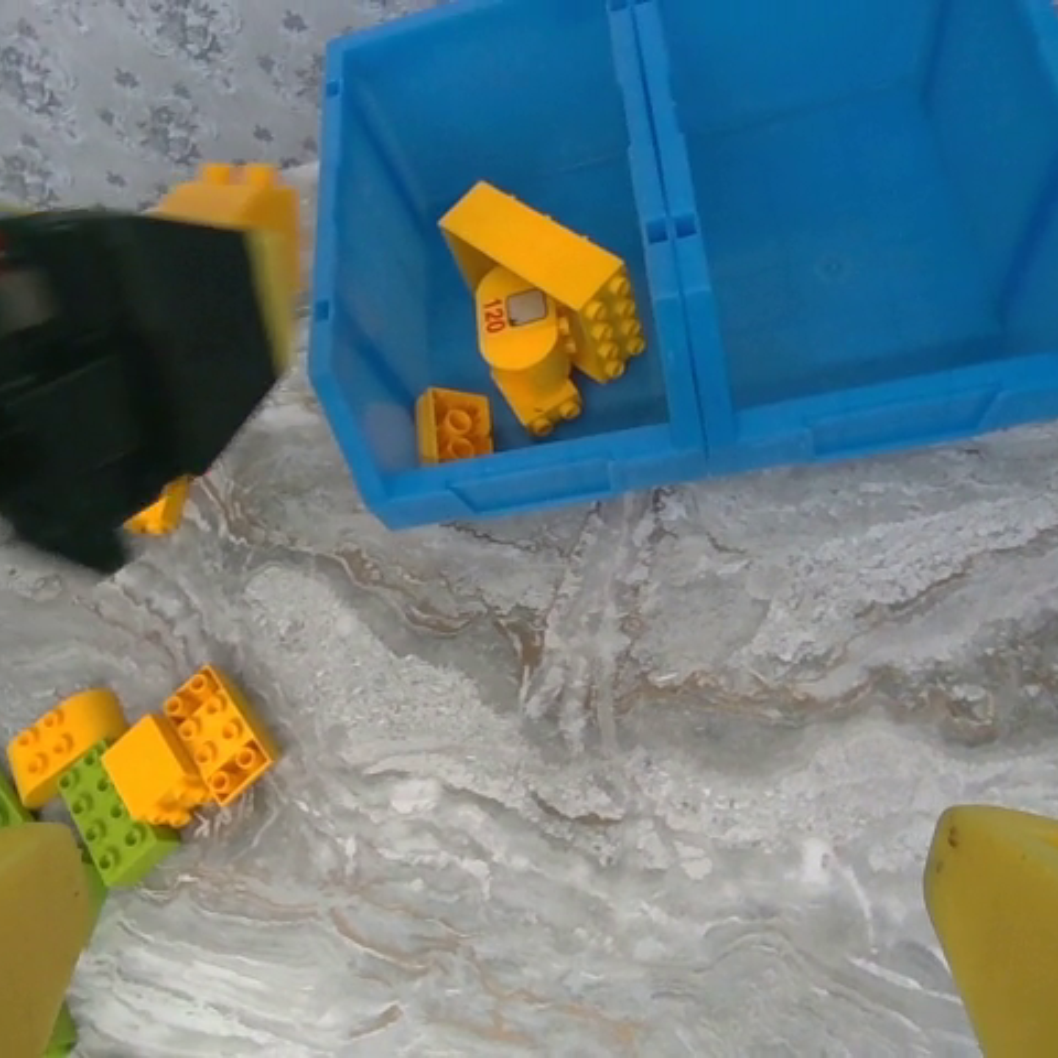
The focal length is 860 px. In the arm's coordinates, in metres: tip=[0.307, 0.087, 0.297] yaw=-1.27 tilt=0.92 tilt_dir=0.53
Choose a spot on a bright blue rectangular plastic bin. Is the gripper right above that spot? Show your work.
Bright blue rectangular plastic bin: pixel (847, 417)
Going straight down, the gripper lands at: (715, 914)
Error right in the picture ≈ 0.079 m
Error up in the picture ≈ 0.178 m
Picture right, in the arm's axes = (cos(yaw), sin(yaw)) = (cos(-1.27), sin(-1.27)) = (0.296, -0.955)
Picture up, in the arm's axes = (-sin(yaw), cos(yaw)) = (0.955, 0.296)
Move = error right × picture right + error up × picture up = 0.079 × (0.296, -0.955) + 0.178 × (0.955, 0.296) = (0.193, -0.023) m
New position = tip + move = (0.307, 0.087) + (0.193, -0.023) = (0.500, 0.064) m
Distance to move = √(0.193² + (-0.023)²) = 0.194 m
Lined up (within 0.02 m)? 0.194 ≥ 0.02, so no
